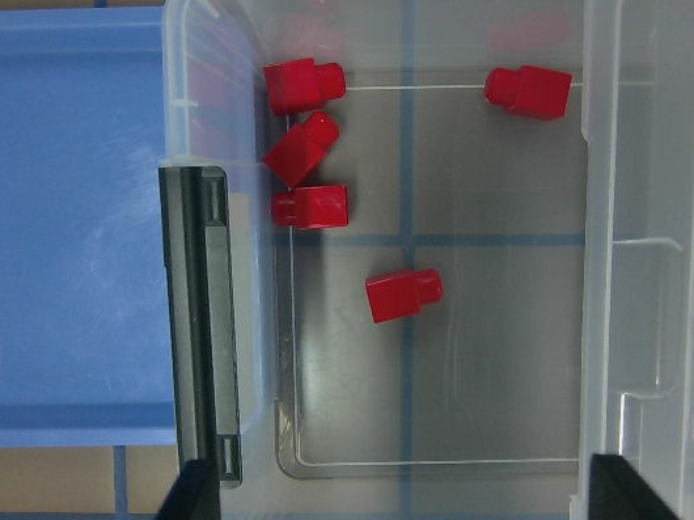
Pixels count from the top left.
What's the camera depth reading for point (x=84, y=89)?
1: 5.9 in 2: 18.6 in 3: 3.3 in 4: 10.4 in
2
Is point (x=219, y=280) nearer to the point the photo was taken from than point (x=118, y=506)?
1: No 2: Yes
2
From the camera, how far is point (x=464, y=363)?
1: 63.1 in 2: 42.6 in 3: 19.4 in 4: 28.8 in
3
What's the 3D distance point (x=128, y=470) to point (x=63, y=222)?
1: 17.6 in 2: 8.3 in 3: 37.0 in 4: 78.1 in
2
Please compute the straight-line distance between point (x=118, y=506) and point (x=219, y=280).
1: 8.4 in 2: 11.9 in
2
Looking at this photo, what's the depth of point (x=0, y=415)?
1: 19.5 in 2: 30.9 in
1
